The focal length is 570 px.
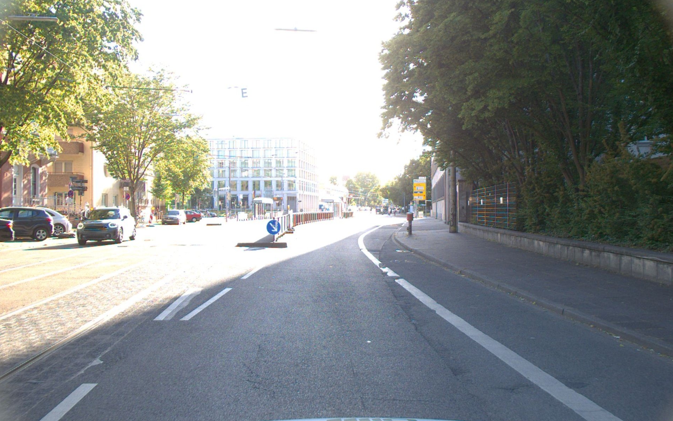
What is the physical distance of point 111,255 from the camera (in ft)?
63.2

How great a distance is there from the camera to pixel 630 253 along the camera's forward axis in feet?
40.9

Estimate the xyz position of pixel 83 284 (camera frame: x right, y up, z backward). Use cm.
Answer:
(-515, -144, -1164)

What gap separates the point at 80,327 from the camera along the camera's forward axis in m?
7.31

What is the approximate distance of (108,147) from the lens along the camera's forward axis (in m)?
48.1

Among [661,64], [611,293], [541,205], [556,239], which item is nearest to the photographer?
[611,293]

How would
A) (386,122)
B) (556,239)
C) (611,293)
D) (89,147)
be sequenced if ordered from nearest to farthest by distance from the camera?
1. (611,293)
2. (556,239)
3. (386,122)
4. (89,147)

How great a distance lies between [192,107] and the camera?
5153cm

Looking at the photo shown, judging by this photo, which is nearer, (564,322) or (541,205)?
(564,322)

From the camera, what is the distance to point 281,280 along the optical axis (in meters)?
12.3

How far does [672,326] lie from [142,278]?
10.0 meters

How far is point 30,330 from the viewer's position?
23.6 feet

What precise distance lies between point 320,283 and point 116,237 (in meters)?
16.5

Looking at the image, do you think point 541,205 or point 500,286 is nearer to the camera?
point 500,286

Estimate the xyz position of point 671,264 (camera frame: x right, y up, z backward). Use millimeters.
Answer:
(6472, -984, -10943)

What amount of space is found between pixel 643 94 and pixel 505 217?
1347 cm

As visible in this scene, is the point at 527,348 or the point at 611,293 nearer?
the point at 527,348

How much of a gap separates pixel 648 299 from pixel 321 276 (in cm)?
677

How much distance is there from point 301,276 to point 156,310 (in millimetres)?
4953

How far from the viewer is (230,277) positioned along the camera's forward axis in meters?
12.6

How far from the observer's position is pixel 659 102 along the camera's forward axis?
1130cm

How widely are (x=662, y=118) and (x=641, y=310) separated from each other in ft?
16.1

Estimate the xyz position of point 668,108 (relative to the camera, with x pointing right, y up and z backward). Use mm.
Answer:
(6649, 1949, -11313)
